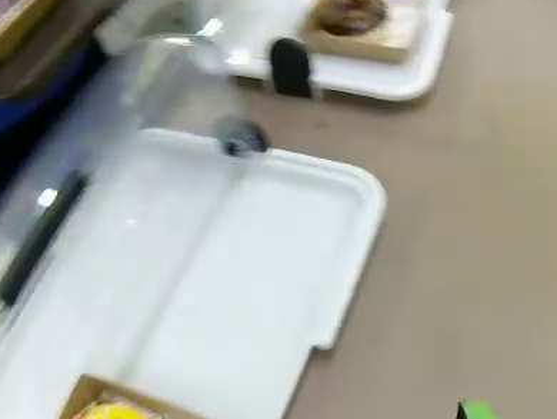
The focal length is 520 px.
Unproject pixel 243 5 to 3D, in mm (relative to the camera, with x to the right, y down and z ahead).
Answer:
(-53, -302, 724)

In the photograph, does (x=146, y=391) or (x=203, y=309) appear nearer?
(x=146, y=391)

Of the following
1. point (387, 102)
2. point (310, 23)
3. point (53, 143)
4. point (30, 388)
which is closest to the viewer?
point (53, 143)

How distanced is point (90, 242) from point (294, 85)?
0.28 meters

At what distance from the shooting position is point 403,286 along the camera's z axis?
43.8 cm

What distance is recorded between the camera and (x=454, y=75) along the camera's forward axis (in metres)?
0.58

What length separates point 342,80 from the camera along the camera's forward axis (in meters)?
0.56

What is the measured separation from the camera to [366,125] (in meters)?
0.55

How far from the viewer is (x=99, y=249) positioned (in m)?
0.51

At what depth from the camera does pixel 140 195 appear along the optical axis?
54.2 centimetres

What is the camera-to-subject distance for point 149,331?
44.6 centimetres

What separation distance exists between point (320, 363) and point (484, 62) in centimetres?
42.3

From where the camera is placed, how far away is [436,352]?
399 mm

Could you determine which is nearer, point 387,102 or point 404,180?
point 404,180

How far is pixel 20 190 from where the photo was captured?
1.041 ft

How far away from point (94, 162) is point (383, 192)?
0.941 feet

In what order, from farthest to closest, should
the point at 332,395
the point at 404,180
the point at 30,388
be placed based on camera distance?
the point at 404,180, the point at 30,388, the point at 332,395

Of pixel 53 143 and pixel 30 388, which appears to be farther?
pixel 30 388

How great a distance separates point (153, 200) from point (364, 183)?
21.9 centimetres

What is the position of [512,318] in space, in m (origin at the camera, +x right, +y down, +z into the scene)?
(0.199, 0.089, 0.403)

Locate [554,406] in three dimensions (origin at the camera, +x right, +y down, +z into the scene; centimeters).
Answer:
(22.3, 15.4, 35.3)

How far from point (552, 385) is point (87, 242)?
462 mm

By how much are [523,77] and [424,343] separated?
1.193ft
